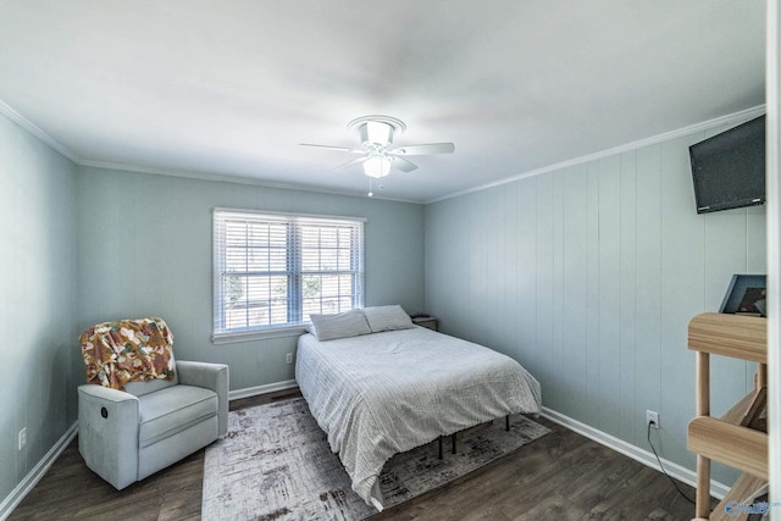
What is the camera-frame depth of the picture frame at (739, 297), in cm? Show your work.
Opposite edges: (719, 310), (765, 310)
Actual span across the line of sight ≈ 25.1 cm
Span in the image = 765 − 719 = 46 px
Focal length ≈ 320 px
Distance = focal length × actual span ÷ span in the image = 320 × 25.1 ÷ 46 = 174.6 cm
